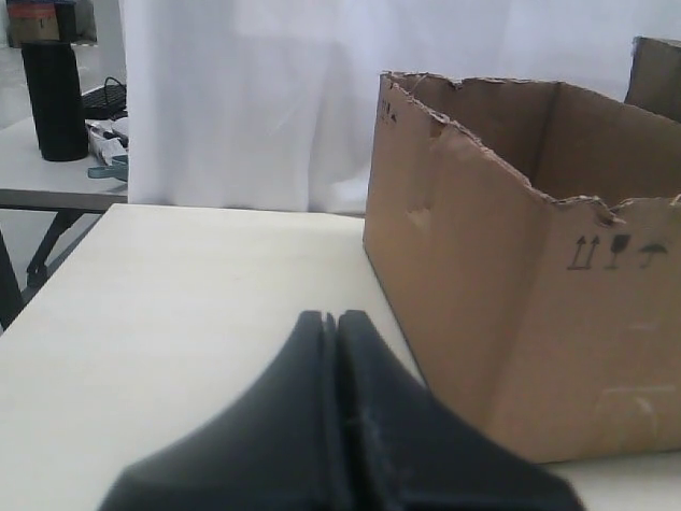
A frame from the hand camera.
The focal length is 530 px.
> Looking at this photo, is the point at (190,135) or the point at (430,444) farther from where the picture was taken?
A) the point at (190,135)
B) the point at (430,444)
A) the point at (190,135)
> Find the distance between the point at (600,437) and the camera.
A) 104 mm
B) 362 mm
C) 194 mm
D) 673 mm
B) 362 mm
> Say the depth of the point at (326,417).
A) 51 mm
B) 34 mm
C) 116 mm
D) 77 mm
D) 77 mm
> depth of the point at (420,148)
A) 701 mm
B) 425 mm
B) 425 mm
